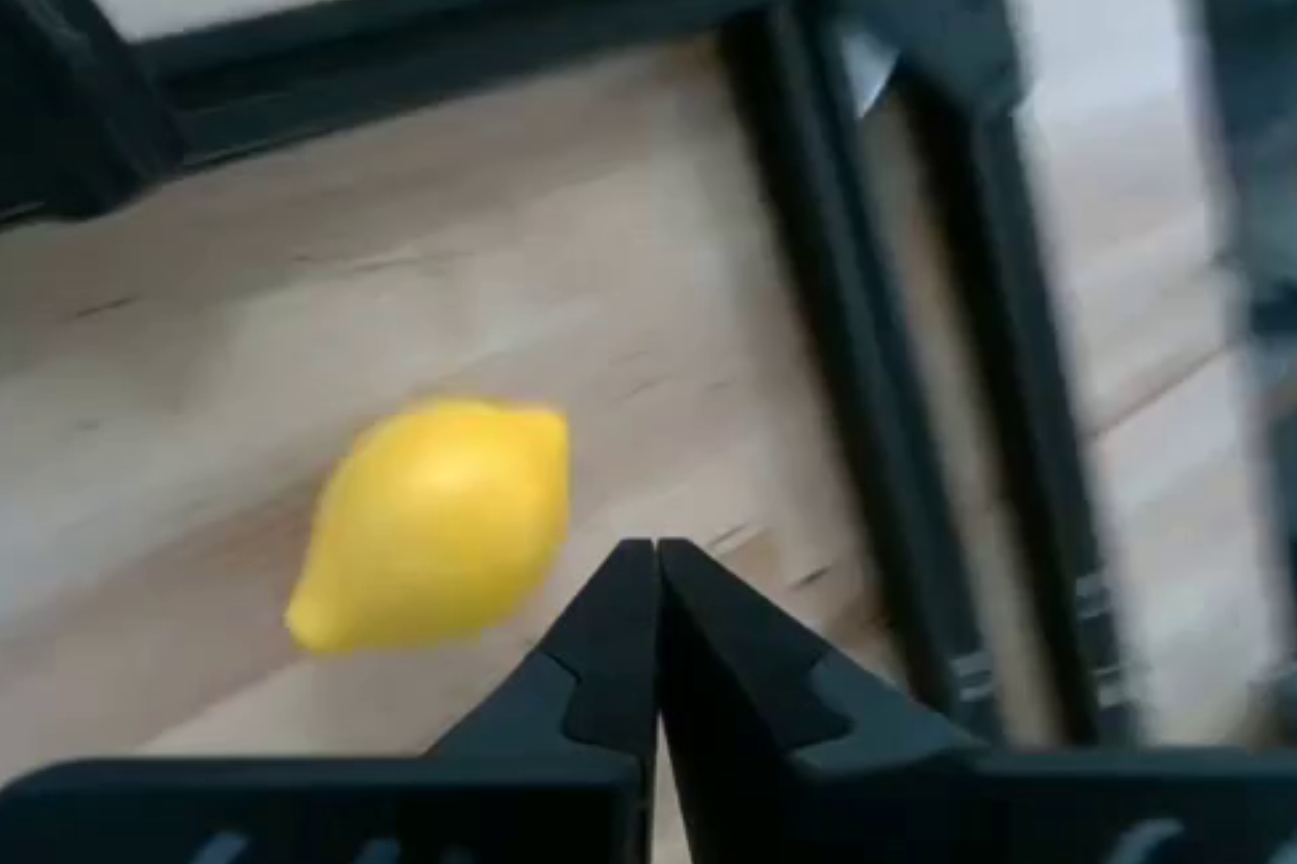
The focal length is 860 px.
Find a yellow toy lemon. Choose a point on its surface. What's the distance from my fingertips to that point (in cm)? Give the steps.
Where the fingertips would meet: pixel (660, 576), depth ~ 10.9 cm
Yellow toy lemon: pixel (429, 517), depth ~ 14.4 cm
Ahead = object depth - fingertip depth = 14.4 - 10.9 = 3.5 cm
Right of the fingertips ~ -3.5 cm
Down from the fingertips ~ -0.4 cm
Straight-line distance = sqrt(ahead**2 + right**2 + down**2) = sqrt(3.5**2 + (-3.5)**2 + (-0.4)**2) = 5.0 cm
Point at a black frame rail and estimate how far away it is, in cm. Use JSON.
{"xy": [886, 346], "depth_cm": 22.7}
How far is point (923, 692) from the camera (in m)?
0.252
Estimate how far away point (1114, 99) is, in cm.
28.5
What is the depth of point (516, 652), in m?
0.207
